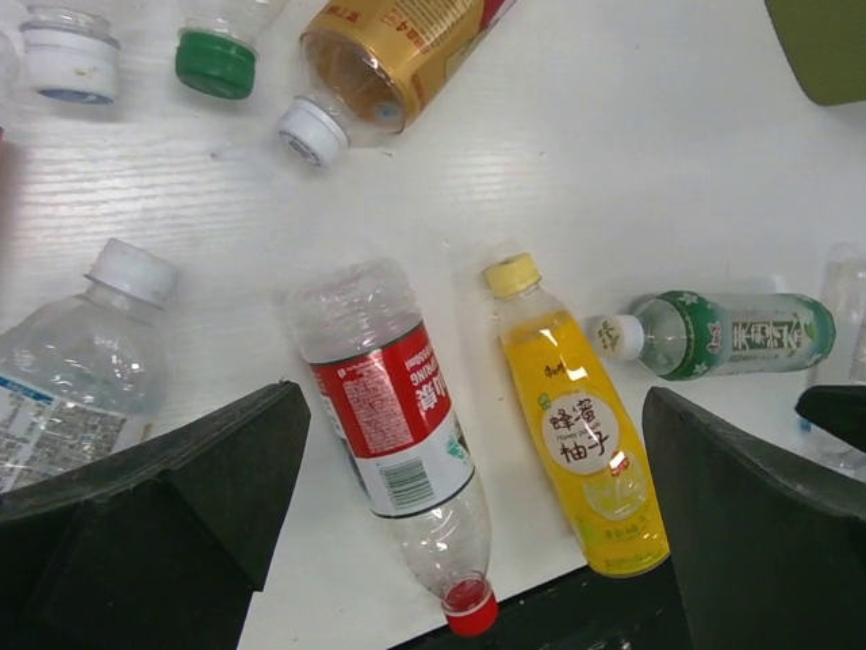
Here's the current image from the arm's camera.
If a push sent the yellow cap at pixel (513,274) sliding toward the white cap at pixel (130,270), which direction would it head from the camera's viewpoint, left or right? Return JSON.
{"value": "left"}
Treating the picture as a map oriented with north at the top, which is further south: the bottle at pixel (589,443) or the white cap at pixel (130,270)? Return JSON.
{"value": "the bottle"}
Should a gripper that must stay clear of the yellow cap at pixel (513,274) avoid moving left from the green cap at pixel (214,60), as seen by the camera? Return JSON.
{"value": "no"}
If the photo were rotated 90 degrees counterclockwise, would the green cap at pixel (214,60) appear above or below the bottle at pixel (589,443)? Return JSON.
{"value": "below"}
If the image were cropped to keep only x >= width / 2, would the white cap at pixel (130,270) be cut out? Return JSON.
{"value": "yes"}
